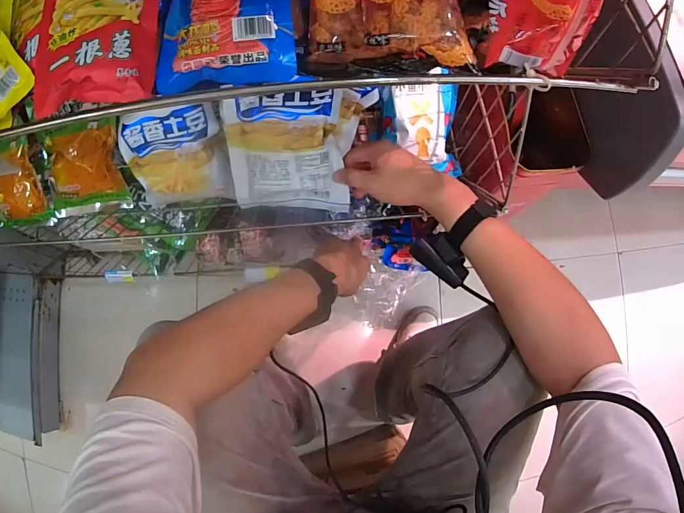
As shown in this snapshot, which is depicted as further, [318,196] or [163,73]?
[318,196]

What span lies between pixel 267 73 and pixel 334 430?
2.747ft

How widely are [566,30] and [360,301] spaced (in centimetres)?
53.7

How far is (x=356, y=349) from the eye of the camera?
96.2 centimetres

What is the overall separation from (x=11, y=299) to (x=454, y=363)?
3.420 feet

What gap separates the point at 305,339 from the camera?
974mm

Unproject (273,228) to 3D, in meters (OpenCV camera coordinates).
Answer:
(-0.121, -0.050, 0.714)

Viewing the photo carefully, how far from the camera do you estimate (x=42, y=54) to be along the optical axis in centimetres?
28.8

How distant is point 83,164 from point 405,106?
50.5cm

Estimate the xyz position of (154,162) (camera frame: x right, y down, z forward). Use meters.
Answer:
(-0.264, -0.127, 0.518)

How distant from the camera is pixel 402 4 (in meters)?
0.256

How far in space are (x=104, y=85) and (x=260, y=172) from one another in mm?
242

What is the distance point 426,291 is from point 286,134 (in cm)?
61.2

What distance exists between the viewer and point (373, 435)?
32.93 inches

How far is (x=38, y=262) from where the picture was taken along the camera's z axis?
28.09 inches

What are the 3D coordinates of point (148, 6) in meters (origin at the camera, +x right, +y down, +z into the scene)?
(-0.197, -0.251, 0.319)

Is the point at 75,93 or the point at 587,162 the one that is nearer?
the point at 75,93

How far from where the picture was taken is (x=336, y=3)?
0.279 m

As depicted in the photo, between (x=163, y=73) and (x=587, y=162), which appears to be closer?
(x=163, y=73)

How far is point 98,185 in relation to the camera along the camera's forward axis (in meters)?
0.573

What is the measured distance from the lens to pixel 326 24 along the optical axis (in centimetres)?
29.6
